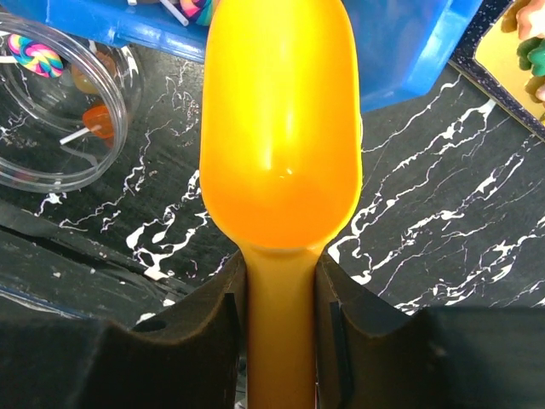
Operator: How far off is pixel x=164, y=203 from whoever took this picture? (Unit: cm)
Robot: That's 28.1 centimeters.
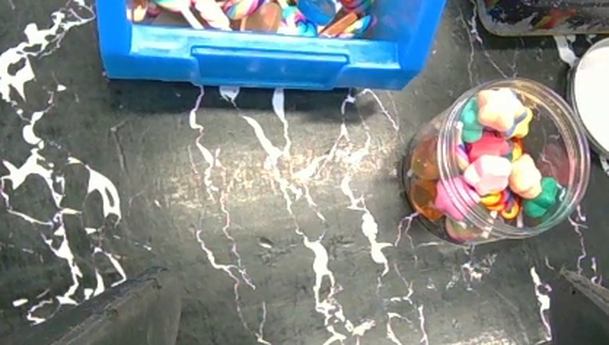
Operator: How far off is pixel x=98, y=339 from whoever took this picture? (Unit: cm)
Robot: That's 11.0 centimeters.
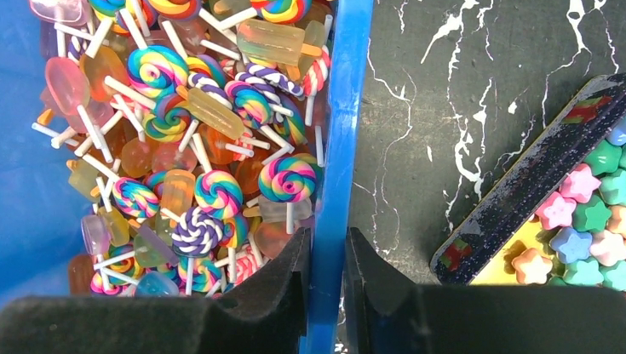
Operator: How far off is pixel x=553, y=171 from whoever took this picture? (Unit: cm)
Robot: That's 18.7 centimeters.
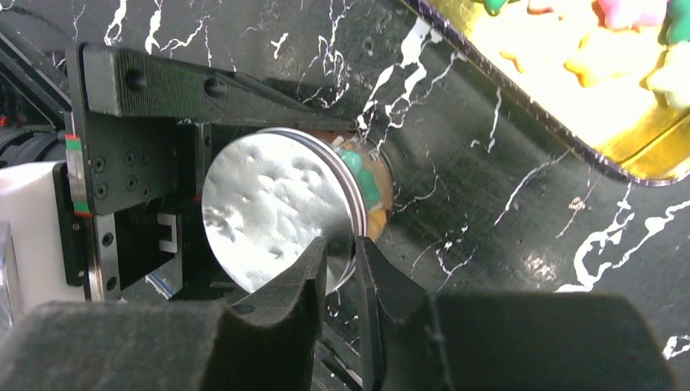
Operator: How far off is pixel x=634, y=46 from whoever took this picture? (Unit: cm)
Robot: That's 13.9 centimeters.
